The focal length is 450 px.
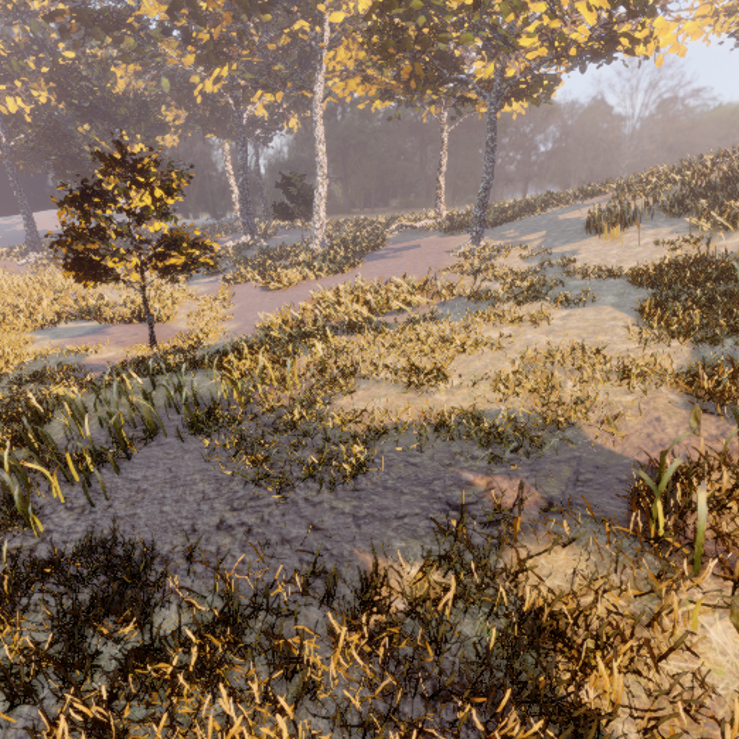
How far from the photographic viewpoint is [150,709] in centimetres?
417

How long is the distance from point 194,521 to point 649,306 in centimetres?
1133

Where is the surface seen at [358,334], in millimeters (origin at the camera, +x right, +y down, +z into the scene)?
(-367, -1093, 15130)

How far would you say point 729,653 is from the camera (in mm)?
3772

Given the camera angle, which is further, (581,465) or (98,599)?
(581,465)

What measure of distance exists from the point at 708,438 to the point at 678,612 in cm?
351

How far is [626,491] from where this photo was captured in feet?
19.2

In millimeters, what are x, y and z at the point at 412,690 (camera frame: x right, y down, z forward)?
(393, 2938, 3947)

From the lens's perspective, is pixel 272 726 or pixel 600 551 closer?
pixel 272 726

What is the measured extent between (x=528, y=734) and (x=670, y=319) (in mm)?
9709

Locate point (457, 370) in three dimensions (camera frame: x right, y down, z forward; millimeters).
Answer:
(2103, 57, 10888)

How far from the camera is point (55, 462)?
30.2ft

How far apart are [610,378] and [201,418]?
28.1 ft

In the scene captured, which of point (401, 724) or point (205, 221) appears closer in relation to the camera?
point (401, 724)

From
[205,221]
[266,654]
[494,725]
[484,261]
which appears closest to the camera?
[494,725]

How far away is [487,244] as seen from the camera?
25819 mm

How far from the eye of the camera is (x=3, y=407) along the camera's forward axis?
13576 millimetres

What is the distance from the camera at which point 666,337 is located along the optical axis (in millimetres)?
9639

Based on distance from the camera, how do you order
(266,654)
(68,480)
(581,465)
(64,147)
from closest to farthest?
(266,654)
(581,465)
(68,480)
(64,147)

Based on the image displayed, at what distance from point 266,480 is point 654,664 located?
18.4ft

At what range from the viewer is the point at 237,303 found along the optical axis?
2554 centimetres

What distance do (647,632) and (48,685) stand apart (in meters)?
6.10

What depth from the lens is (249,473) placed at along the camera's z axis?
802cm
